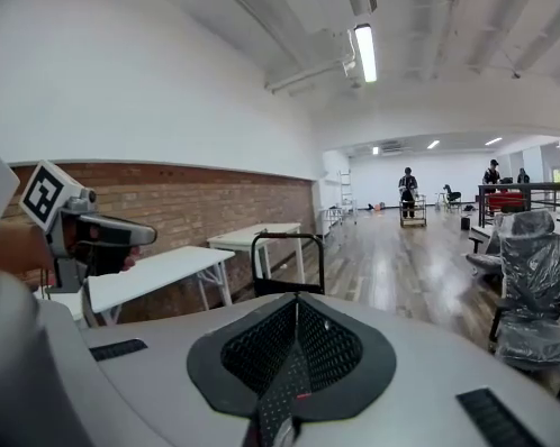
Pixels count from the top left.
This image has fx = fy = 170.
Now determine: the spot at pixel (355, 125) or the spot at pixel (322, 89), which is farther from the camera?
Options: the spot at pixel (322, 89) | the spot at pixel (355, 125)
Answer:
the spot at pixel (355, 125)
Which of the two, the spot at pixel (287, 162) or the spot at pixel (391, 151), is further from the camera?
Options: the spot at pixel (391, 151) | the spot at pixel (287, 162)
Answer:
the spot at pixel (391, 151)
how far away is the spot at pixel (228, 117) from the camera in this shot
Options: 1.56 metres | 1.00 metres
Answer:
1.56 metres
Has the spot at pixel (319, 216) got more than 7 metres of space between it and the camera?
Options: Yes | No
Answer:
No
how far away is the spot at pixel (228, 117) from the spot at pixel (287, 162)
Options: 2.40 metres | 1.22 metres
Answer:
1.22 metres
distance from camera to the spot at pixel (324, 217)?
Options: 15.03 metres | 3.86 metres | 7.62 metres
Answer:
3.86 metres
Measure the straight-line distance from the spot at pixel (391, 151) to the spot at pixel (319, 216).
Options: 0.81 metres | 1.67 metres | 3.42 metres
Answer:
3.42 metres
